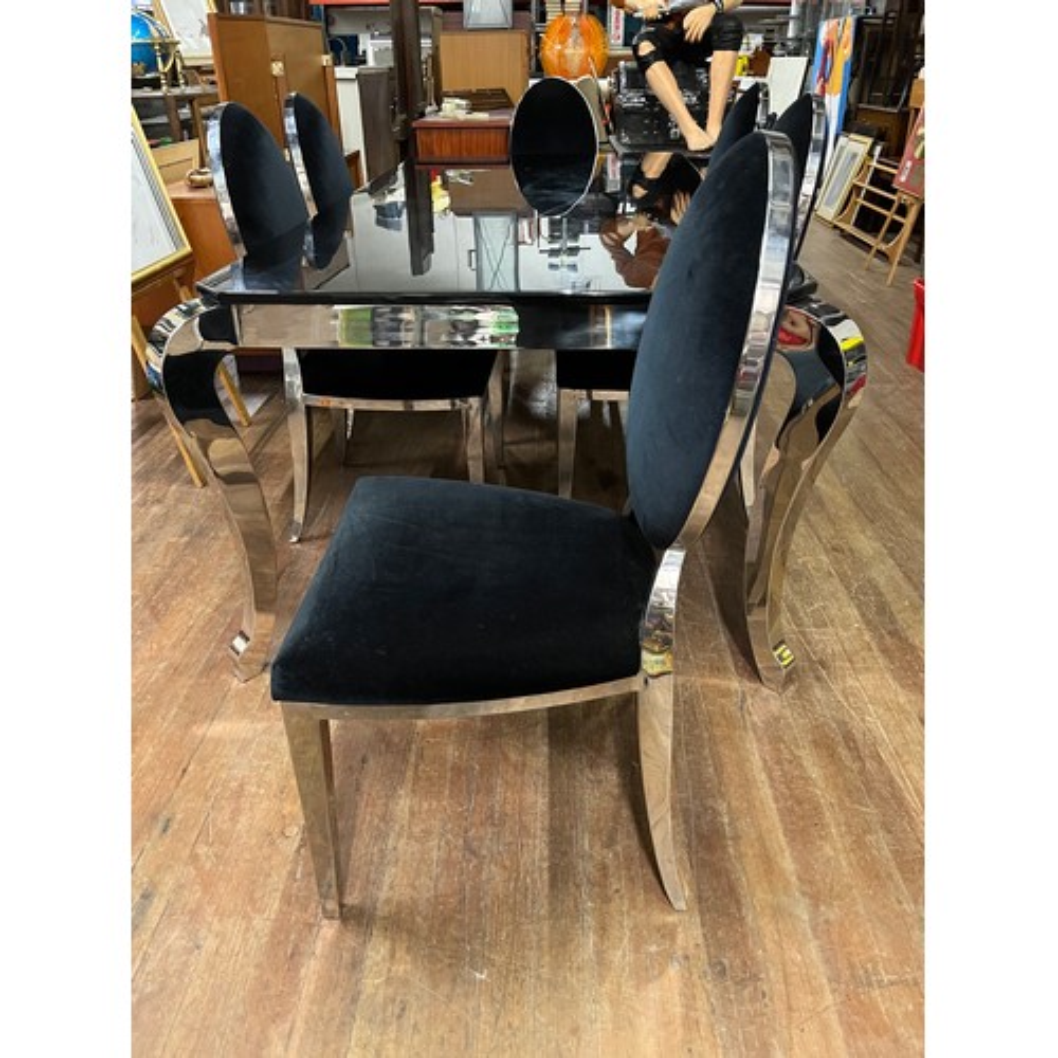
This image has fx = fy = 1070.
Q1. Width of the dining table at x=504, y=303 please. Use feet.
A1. 3.0 ft

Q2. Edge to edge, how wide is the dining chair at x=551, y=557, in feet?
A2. 1.4 ft

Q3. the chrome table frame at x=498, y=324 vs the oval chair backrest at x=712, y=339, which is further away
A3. The chrome table frame

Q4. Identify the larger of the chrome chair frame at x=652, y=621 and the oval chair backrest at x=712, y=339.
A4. The chrome chair frame

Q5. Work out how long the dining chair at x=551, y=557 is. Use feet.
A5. 3.4 ft

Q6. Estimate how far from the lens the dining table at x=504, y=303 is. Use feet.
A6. 5.2 ft

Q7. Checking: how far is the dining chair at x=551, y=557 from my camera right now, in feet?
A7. 4.7 ft

